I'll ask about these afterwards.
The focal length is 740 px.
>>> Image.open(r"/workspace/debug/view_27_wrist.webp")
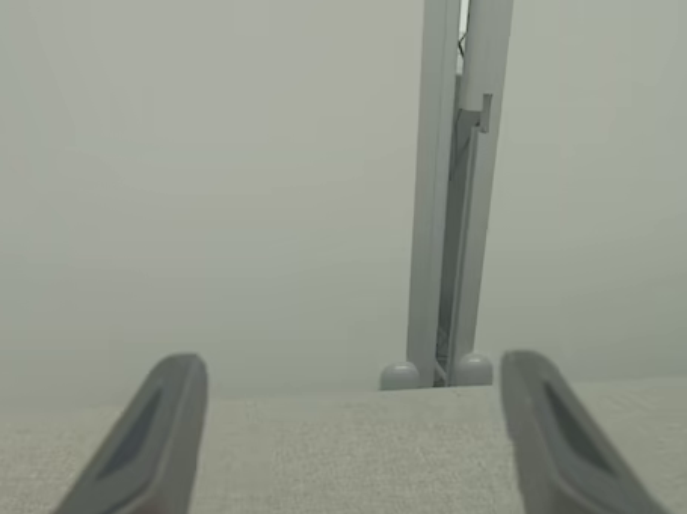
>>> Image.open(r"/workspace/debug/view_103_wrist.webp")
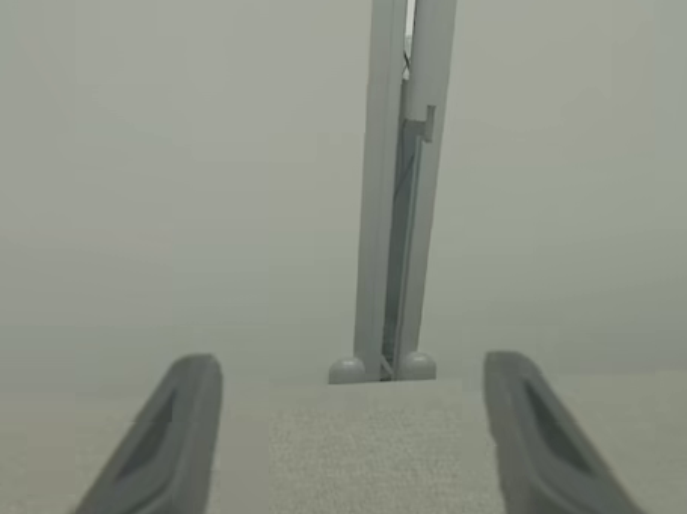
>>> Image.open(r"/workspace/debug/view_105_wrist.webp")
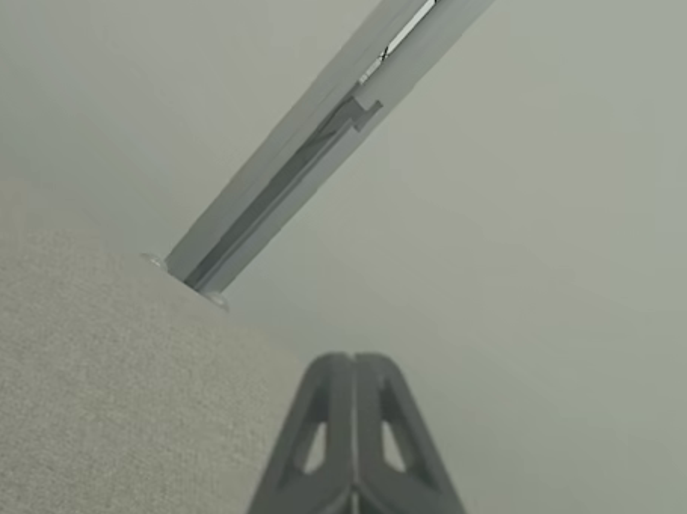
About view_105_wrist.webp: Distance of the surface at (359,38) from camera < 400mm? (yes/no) No.
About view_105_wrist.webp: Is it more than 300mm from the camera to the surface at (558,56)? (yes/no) Yes.
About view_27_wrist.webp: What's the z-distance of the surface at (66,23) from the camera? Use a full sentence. The surface at (66,23) has a depth from the camera of 632mm.
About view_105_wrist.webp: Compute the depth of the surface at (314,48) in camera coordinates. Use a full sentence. The distance between the lens and the surface at (314,48) is 698mm.
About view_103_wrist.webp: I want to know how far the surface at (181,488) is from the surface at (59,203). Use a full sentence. distance from the surface at (181,488) to the surface at (59,203) is roughly 665mm
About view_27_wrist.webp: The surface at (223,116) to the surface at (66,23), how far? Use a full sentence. Going straight from the surface at (223,116) to the surface at (66,23) covers 146mm.
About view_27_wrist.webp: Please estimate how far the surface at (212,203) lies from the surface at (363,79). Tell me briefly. Straight-line distance, the surface at (212,203) to the surface at (363,79): 177mm.
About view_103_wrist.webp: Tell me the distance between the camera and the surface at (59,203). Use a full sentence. In camera coordinates, the surface at (59,203) has a depth of 701mm.
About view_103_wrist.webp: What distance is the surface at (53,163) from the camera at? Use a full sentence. The distance between the lens and the surface at (53,163) is 689mm.
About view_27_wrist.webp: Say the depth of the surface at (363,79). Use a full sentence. The photo places the surface at (363,79) at a depth of 662mm.
